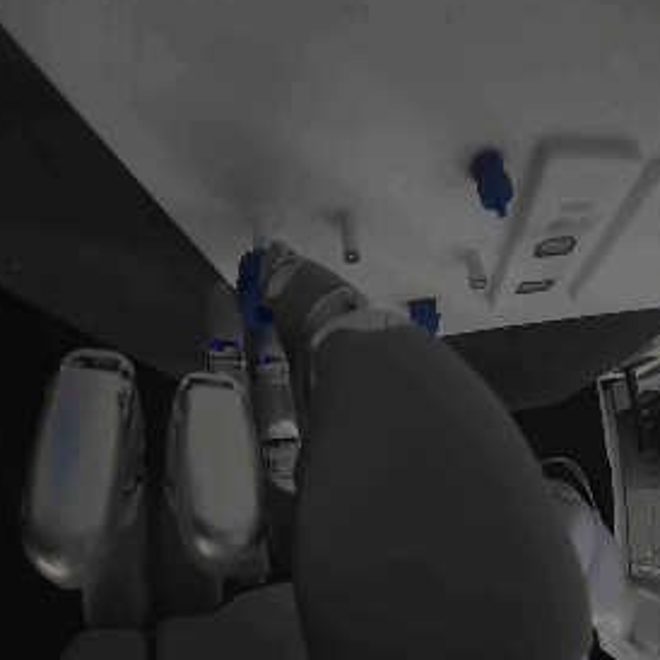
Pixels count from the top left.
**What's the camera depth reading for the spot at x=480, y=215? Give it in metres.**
0.148

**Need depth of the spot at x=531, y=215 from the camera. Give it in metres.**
0.134

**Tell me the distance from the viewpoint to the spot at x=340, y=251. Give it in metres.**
0.168

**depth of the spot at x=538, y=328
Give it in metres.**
0.267

